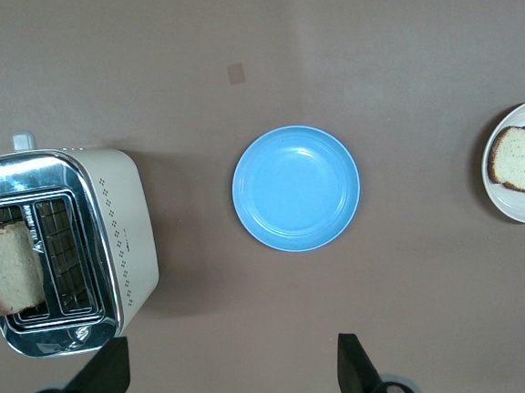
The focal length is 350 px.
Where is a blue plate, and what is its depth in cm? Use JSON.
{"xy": [296, 182], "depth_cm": 56.5}
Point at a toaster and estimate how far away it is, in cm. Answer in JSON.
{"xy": [77, 198], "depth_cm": 39.4}
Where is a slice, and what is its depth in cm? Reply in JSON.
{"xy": [5, 268], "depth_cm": 38.6}
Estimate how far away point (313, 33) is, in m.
0.533
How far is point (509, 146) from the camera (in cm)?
54.7
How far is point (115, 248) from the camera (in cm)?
42.7
